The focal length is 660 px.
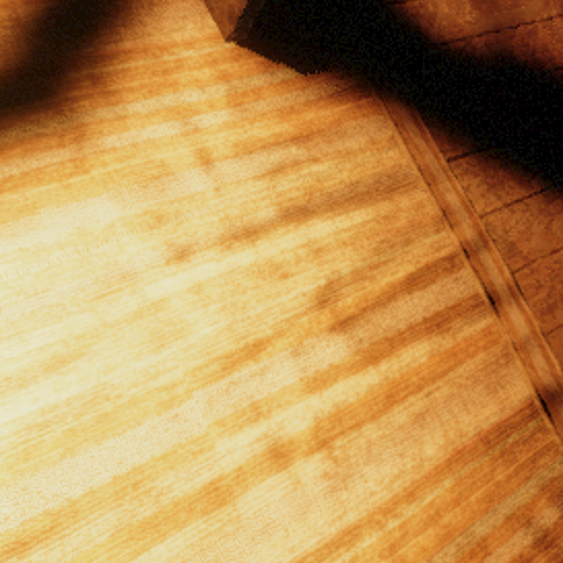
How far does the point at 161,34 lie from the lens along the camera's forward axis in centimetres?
221

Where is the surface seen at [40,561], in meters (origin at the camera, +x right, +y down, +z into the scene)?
(-0.57, 0.66, 1.58)

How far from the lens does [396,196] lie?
236 cm

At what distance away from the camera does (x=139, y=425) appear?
69.6 inches

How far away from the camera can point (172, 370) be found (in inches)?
72.8

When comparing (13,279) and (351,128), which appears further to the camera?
(351,128)

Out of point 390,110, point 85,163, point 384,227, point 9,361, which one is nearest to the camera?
point 9,361

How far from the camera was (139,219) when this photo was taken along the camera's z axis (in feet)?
6.42

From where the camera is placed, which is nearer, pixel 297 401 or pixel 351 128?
pixel 297 401

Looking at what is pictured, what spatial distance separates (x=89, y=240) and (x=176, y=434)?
23.5 inches

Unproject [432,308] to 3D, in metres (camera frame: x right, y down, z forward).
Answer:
(0.51, 0.08, 2.26)

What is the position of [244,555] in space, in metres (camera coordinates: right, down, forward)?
(-0.10, 0.71, 1.77)

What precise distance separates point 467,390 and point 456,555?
0.50 m

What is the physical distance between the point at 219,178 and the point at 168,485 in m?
0.94

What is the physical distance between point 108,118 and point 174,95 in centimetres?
24

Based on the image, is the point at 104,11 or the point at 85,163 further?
the point at 104,11

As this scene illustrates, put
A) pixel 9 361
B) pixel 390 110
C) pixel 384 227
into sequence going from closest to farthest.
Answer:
1. pixel 9 361
2. pixel 384 227
3. pixel 390 110

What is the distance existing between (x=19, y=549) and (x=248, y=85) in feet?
5.14

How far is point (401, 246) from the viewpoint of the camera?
2.30m

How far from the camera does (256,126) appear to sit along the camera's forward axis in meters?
2.22

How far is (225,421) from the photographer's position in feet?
6.11

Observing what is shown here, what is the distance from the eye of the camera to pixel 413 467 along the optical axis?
2043 mm

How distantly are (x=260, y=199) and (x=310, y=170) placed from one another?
23 cm
